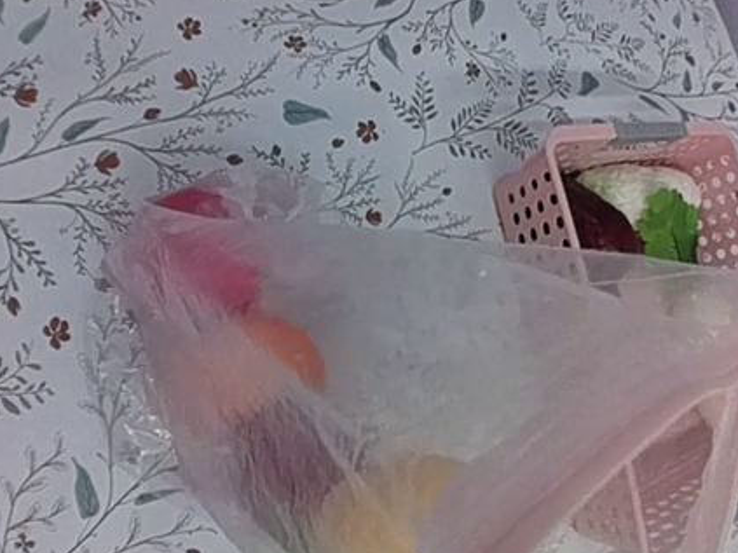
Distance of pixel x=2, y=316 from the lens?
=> Around 30.1 centimeters
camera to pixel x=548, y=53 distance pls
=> Around 46.6 centimeters
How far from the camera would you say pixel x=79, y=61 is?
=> Around 33.9 centimeters
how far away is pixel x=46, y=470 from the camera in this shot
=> Around 29.4 centimeters
